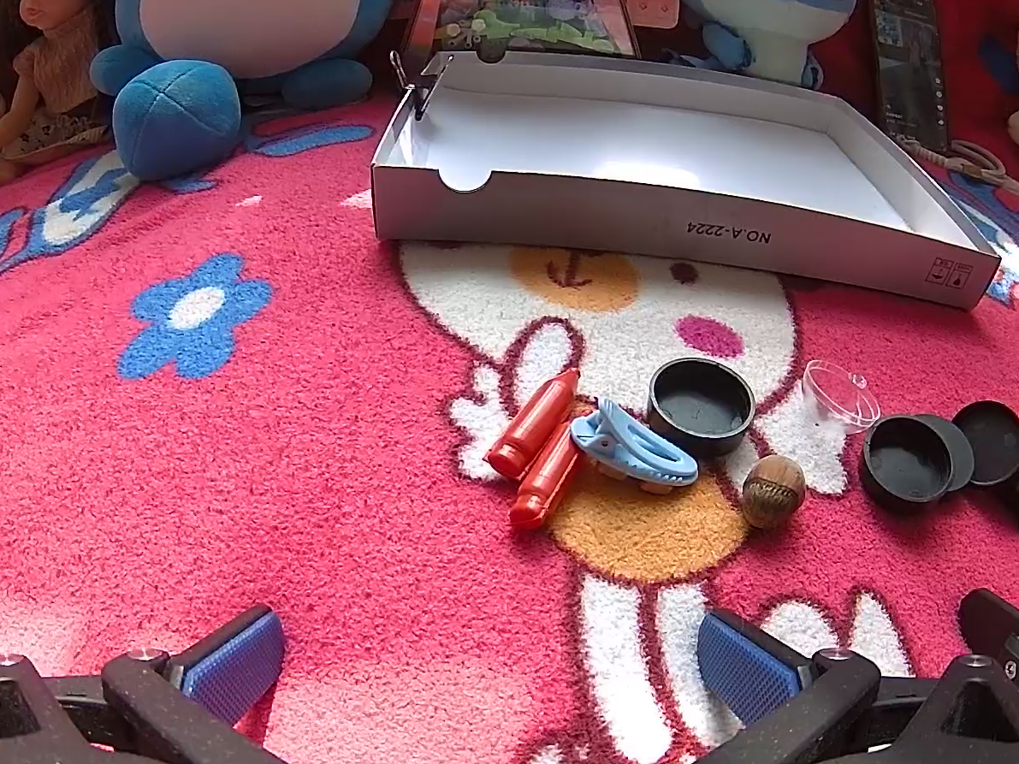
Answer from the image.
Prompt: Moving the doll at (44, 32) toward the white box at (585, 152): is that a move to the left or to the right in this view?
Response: right

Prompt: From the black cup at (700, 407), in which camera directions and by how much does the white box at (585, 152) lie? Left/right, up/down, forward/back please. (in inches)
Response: left by 0.5; up by 6.1; forward by 5.1

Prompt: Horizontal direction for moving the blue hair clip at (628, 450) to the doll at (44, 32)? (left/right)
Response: left

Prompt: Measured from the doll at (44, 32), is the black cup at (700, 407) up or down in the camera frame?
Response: down

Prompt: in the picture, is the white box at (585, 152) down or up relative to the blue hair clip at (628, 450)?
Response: up

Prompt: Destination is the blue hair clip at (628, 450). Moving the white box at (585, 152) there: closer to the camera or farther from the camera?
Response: closer

